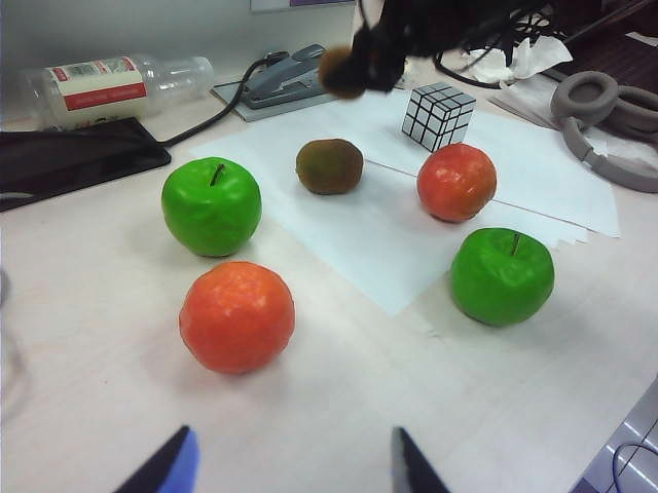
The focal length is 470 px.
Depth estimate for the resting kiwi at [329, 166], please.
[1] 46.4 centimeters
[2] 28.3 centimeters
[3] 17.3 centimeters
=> [1] 46.4 centimeters
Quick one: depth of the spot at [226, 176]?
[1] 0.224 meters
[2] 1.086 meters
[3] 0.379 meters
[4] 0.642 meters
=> [3] 0.379 meters
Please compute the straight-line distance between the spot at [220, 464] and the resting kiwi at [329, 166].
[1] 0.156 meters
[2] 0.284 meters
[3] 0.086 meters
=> [2] 0.284 meters
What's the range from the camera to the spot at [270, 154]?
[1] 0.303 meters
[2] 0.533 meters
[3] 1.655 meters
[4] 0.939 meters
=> [2] 0.533 meters
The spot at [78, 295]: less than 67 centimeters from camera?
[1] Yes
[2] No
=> [1] Yes
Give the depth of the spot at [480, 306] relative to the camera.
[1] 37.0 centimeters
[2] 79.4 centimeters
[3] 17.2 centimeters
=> [1] 37.0 centimeters
